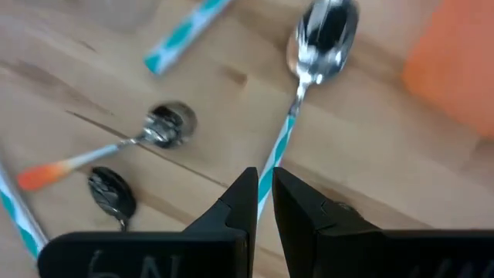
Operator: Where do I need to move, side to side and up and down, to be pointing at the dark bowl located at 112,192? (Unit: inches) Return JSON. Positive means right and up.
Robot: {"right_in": -4.4, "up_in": -2.0}
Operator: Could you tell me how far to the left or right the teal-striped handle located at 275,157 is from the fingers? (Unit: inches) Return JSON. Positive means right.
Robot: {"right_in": 0.5}
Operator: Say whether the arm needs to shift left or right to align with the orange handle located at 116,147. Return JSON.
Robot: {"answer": "left"}
